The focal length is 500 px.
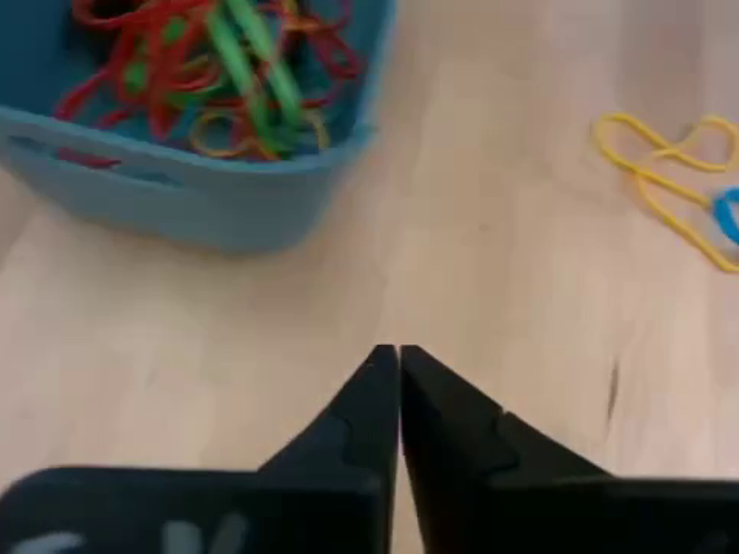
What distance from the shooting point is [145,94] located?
7.68 inches

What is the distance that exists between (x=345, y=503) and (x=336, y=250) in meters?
0.17

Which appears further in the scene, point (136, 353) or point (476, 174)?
point (476, 174)

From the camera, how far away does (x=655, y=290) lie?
226 mm

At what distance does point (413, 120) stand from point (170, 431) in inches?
6.71

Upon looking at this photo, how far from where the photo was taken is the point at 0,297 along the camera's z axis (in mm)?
171

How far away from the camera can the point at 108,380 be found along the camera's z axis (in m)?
0.17

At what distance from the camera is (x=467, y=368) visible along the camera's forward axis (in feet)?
0.64

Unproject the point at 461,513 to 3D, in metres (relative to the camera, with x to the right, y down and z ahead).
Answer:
(0.012, 0.030, 0.064)

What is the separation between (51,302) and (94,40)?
11.2 cm

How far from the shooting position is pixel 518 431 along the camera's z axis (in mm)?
69

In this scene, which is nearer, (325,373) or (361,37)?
(325,373)

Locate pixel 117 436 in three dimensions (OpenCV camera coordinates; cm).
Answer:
(-8.5, 5.4, 16.2)

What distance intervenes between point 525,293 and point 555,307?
1.3cm

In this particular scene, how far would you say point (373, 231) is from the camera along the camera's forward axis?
0.691 feet

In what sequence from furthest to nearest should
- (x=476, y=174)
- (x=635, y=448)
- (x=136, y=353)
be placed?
(x=476, y=174) → (x=635, y=448) → (x=136, y=353)

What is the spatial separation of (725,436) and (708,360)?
30mm

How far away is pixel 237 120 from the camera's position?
20.4cm

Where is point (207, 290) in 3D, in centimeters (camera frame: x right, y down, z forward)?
(-6.3, 0.5, 18.7)

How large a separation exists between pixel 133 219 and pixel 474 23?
0.21m

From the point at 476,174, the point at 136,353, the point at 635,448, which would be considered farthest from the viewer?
the point at 476,174

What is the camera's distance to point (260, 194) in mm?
136

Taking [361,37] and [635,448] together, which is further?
[361,37]
